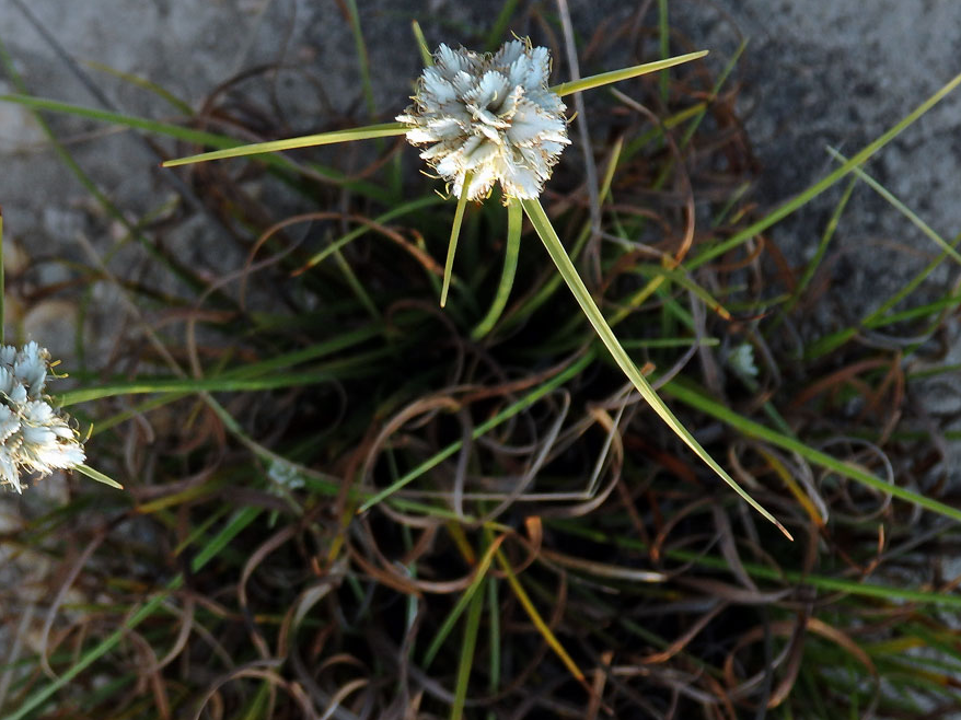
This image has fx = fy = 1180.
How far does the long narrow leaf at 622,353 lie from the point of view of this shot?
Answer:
104 mm
